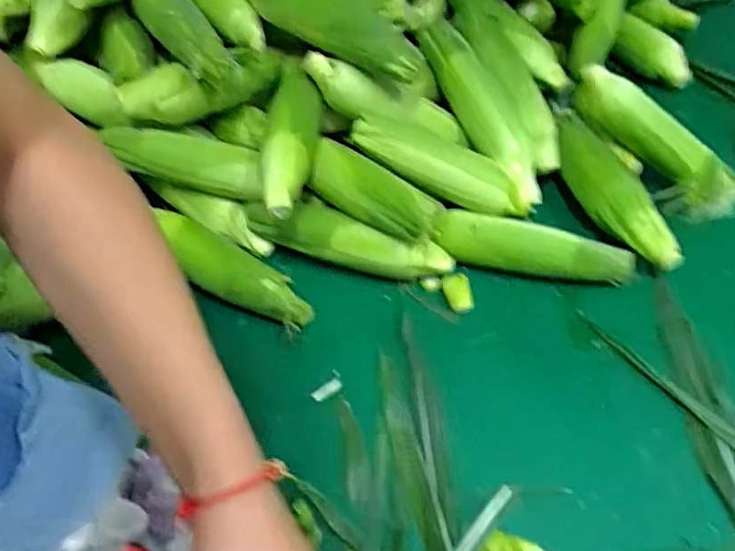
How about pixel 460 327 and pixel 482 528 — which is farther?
pixel 460 327

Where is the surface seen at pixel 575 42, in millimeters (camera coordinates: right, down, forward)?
(270, -302, 731)

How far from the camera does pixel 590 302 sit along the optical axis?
1.891ft

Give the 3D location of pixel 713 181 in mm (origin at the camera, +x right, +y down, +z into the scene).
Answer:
(382, -104, 621)

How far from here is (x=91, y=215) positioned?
0.271m

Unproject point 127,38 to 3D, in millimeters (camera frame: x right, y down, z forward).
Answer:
(-263, -259, 617)

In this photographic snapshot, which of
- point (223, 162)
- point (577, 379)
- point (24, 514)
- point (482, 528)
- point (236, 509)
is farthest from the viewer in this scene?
point (223, 162)

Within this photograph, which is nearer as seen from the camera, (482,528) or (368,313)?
(482,528)

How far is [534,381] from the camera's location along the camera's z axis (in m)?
0.563

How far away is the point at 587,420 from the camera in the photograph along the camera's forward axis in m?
0.543

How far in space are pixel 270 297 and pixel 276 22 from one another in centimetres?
30.5

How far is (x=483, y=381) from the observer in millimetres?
573

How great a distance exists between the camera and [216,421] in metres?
0.261

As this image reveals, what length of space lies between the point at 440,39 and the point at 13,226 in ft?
1.861

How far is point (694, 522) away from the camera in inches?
18.15

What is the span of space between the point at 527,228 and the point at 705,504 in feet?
0.948

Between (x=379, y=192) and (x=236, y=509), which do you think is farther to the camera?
(x=379, y=192)

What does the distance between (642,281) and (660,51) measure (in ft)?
1.542

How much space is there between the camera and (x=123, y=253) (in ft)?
0.901

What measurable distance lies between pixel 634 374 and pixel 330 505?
0.304 m

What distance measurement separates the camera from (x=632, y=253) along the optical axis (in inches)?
22.43

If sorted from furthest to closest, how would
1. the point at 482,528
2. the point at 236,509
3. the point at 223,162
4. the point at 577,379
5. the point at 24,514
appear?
the point at 223,162, the point at 577,379, the point at 482,528, the point at 24,514, the point at 236,509

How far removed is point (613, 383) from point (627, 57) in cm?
56.5
